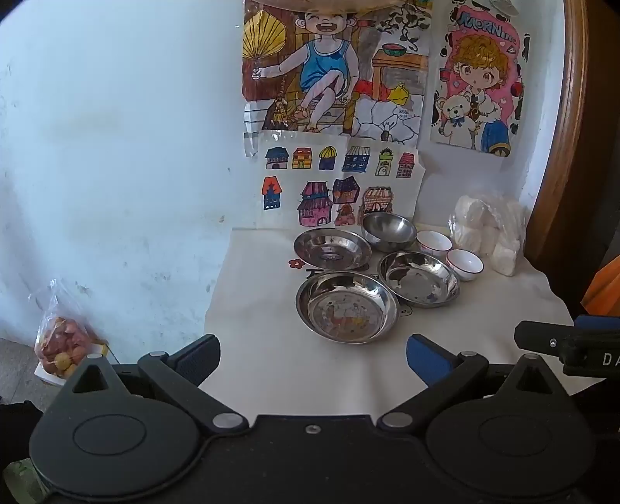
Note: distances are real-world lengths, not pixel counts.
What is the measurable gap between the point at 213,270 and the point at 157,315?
0.295 meters

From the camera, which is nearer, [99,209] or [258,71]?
[258,71]

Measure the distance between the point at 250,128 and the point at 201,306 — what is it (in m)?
0.536

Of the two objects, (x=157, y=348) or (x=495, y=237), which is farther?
(x=157, y=348)

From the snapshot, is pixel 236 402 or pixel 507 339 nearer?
pixel 236 402

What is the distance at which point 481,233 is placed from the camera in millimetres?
592

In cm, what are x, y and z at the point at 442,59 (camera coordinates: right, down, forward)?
(27.6, -44.1, 44.9)

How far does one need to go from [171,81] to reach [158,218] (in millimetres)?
334

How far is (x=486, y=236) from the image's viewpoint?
589mm

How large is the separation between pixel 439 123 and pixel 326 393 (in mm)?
586

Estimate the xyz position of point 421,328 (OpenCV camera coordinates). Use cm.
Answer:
(18.5, 10.5, 45.9)

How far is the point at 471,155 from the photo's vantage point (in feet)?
1.928

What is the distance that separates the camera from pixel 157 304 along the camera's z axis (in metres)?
0.805

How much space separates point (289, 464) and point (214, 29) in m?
0.634

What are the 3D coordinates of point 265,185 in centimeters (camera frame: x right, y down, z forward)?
(-10.4, -18.0, 61.5)

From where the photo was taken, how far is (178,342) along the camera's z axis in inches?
35.95

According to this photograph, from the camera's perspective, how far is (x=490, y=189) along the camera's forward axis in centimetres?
64.2

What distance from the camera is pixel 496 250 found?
566 mm

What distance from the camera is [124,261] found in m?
0.701

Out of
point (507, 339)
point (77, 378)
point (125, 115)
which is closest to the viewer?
point (77, 378)

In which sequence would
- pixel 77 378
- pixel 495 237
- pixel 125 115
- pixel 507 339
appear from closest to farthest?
pixel 77 378
pixel 507 339
pixel 125 115
pixel 495 237

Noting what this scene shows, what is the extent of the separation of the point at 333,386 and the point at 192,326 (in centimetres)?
65.0

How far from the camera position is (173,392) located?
6.7 centimetres
